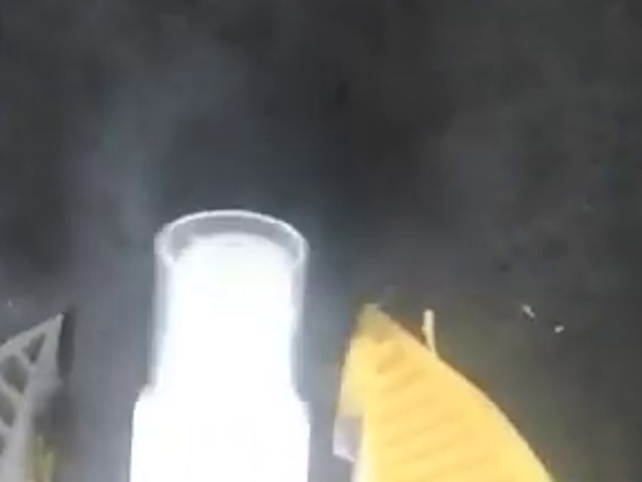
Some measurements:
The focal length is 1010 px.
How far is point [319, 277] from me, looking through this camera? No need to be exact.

The depth is 15 cm.

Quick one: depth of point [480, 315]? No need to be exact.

It's roughly 15 cm from the lens.

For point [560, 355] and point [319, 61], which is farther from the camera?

Point [560, 355] is the more distant one.

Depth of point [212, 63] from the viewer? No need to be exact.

13 cm or so.

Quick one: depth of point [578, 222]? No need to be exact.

It's about 15 cm away.

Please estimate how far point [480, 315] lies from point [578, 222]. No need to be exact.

About 2 cm apart.

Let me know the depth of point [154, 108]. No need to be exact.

Approximately 13 cm.

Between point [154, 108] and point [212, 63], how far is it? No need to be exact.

Close to 1 cm.

